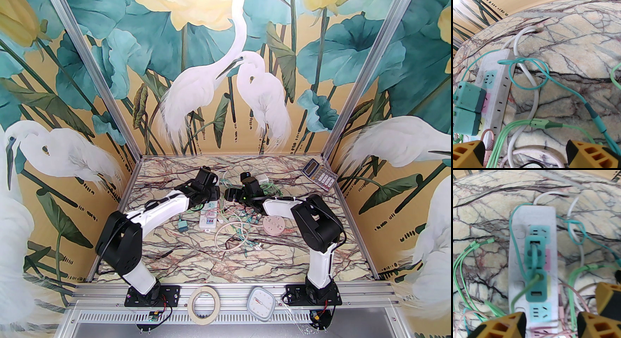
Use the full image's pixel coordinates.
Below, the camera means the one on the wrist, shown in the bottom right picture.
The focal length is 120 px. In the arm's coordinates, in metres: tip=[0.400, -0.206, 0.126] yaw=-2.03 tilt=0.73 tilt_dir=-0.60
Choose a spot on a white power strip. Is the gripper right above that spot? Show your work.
White power strip: pixel (532, 216)
Going straight down, the gripper lands at: (540, 302)
Gap right in the picture ≈ -0.016 m
Gap up in the picture ≈ 0.141 m
Picture right, in the arm's axes = (cos(yaw), sin(yaw)) = (cos(-2.03), sin(-2.03)) = (-0.443, -0.896)
Picture up, in the arm's axes = (-sin(yaw), cos(yaw)) = (0.896, -0.443)
Move = gap right × picture right + gap up × picture up = -0.016 × (-0.443, -0.896) + 0.141 × (0.896, -0.443) = (0.133, -0.048) m
Target = tip + move = (0.400, -0.206) + (0.133, -0.048) = (0.533, -0.254) m
Distance to move = √(0.133² + (-0.048)²) = 0.141 m
Lined up (within 0.02 m)? 0.141 ≥ 0.02, so no
